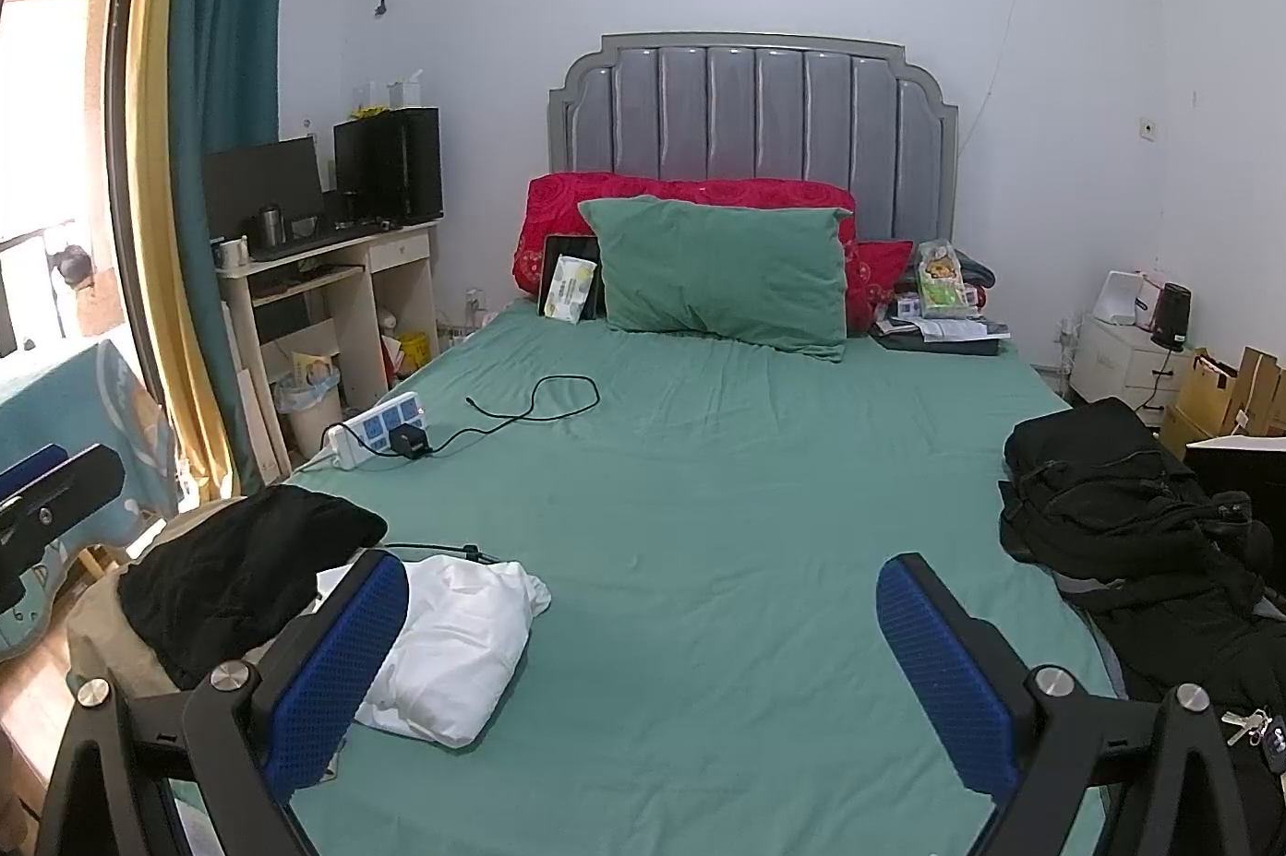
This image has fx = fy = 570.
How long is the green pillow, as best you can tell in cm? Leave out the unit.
61.1
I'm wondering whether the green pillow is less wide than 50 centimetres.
Yes
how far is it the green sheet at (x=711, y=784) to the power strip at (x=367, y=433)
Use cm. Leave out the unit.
74.6
